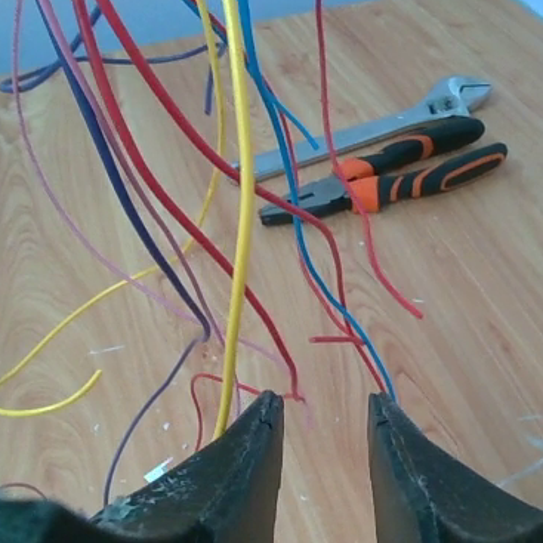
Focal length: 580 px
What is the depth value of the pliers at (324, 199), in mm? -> 417
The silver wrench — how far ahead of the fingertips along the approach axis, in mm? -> 393
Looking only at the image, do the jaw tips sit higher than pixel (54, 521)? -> Yes.
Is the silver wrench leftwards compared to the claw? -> No.
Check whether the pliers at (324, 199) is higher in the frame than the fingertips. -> Yes.
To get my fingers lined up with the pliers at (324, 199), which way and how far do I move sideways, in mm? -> right 3
